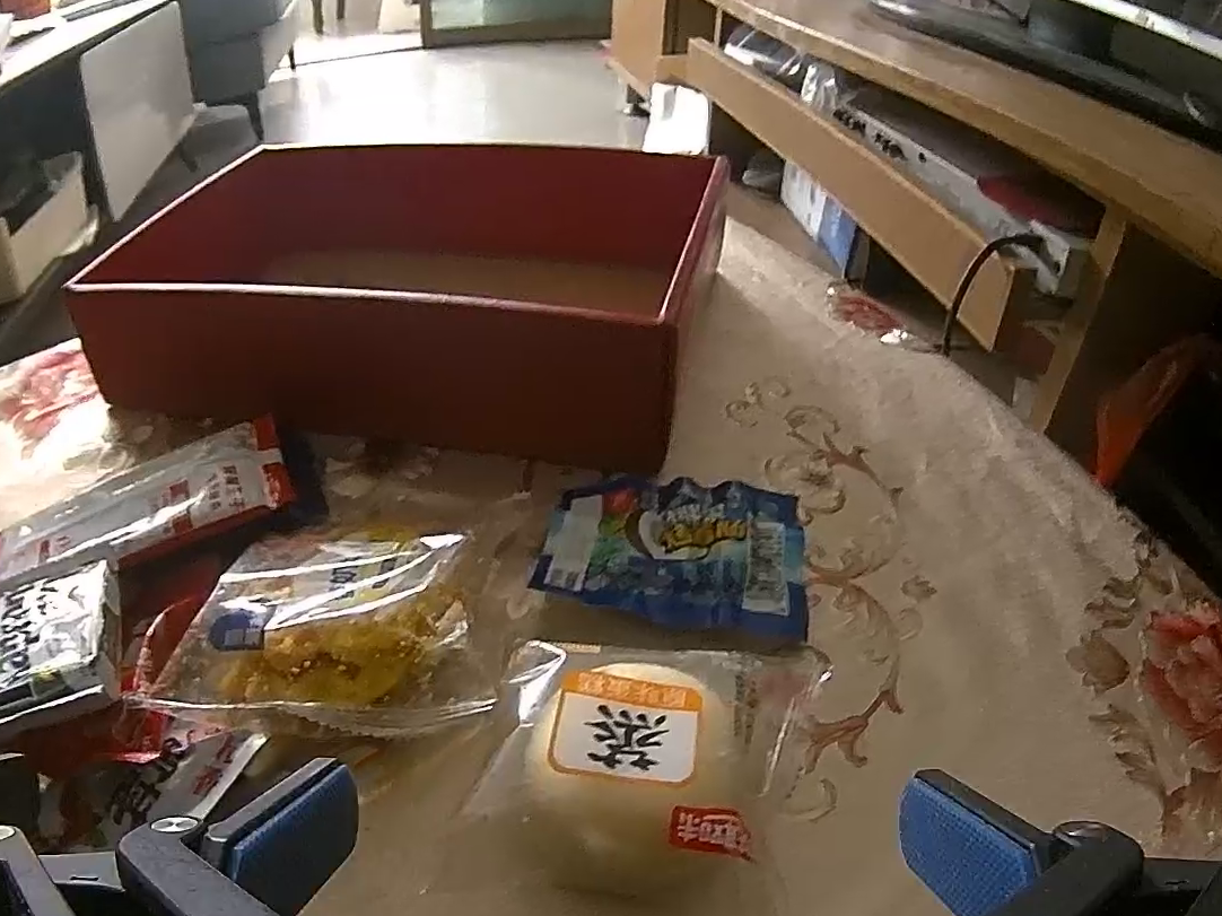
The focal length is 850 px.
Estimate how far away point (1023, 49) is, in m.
0.545
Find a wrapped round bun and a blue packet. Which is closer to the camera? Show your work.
Wrapped round bun: pixel (636, 757), depth ≈ 19.2 cm
Blue packet: pixel (681, 555), depth ≈ 26.9 cm
Compare the depths: 19.2 < 26.9
Closer: wrapped round bun
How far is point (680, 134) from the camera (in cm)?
102.0
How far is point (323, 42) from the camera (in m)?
2.377
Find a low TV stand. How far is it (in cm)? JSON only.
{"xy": [975, 157], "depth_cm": 49.0}
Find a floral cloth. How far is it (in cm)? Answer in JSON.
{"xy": [919, 542], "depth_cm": 29.8}
